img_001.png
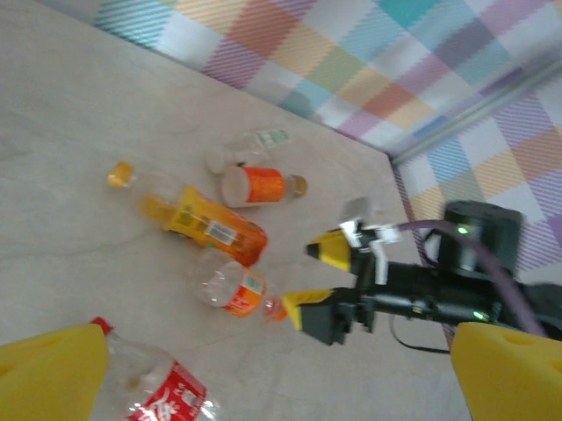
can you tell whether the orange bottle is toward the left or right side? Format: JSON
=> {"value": "left"}
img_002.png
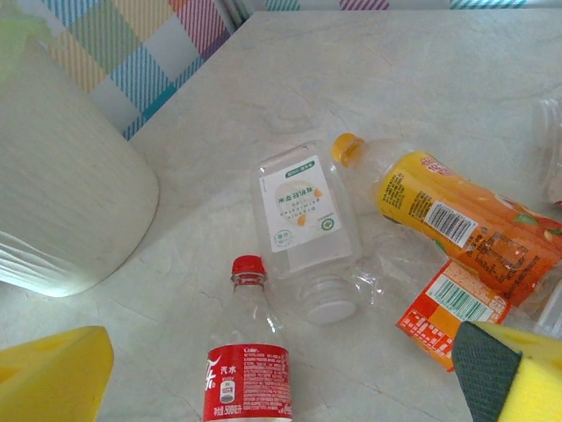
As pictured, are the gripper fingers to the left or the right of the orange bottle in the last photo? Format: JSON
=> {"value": "left"}
